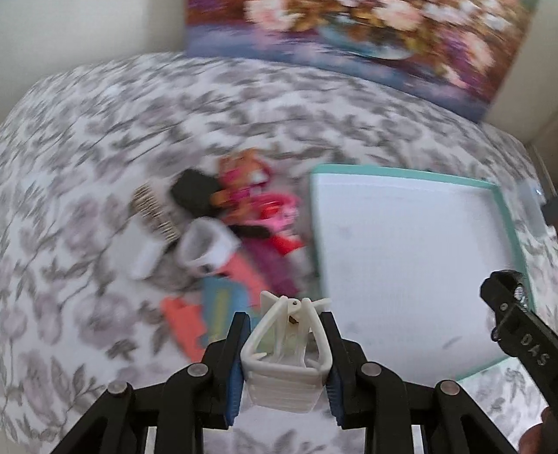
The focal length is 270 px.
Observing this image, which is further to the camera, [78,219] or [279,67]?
[279,67]

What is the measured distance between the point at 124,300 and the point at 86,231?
0.10 metres

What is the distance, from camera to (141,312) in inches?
8.59

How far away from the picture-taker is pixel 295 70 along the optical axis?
404 mm

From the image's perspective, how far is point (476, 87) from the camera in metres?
0.35

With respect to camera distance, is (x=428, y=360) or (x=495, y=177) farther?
(x=495, y=177)

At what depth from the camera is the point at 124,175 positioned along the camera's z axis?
28.5 cm

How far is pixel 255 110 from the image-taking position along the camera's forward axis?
13.63 inches

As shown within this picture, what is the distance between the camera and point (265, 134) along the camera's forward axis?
12.80 inches

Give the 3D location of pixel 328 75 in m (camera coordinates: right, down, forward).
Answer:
(0.084, -0.265, 0.406)

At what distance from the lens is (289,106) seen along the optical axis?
0.35 m

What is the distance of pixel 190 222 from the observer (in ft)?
0.86

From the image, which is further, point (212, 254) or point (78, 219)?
point (78, 219)

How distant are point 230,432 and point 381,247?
0.23 metres

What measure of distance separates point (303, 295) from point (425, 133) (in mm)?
327

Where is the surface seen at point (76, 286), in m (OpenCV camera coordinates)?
(-0.217, 0.058, 0.220)

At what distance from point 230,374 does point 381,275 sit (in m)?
0.21

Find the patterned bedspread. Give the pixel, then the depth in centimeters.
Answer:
(64, 135), 31.6 centimeters
